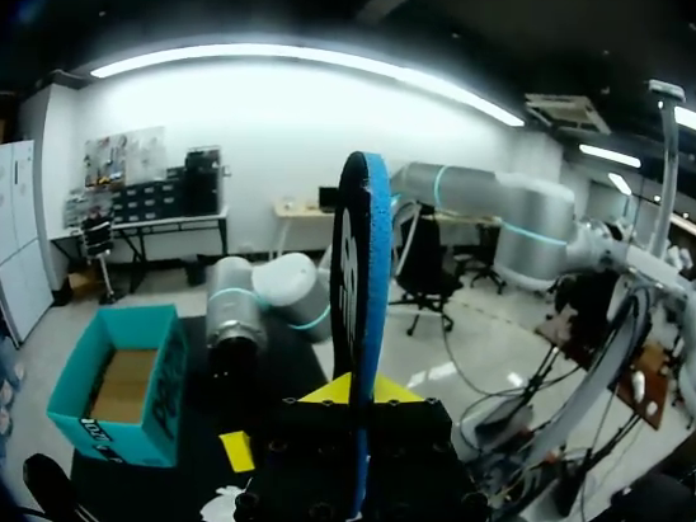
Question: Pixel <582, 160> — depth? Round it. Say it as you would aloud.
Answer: four hundred twenty-two centimetres

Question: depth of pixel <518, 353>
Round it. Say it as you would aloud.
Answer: one hundred ninety centimetres

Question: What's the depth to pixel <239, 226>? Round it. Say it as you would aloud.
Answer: two hundred ninety-five centimetres

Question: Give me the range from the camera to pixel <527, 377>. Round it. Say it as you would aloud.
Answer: one hundred sixty-one centimetres

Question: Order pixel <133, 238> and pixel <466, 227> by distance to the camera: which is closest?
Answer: pixel <133, 238>

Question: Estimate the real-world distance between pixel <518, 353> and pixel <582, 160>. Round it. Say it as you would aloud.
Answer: five hundred seventy-one centimetres

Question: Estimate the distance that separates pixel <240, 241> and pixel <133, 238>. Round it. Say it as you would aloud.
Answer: one hundred forty-two centimetres

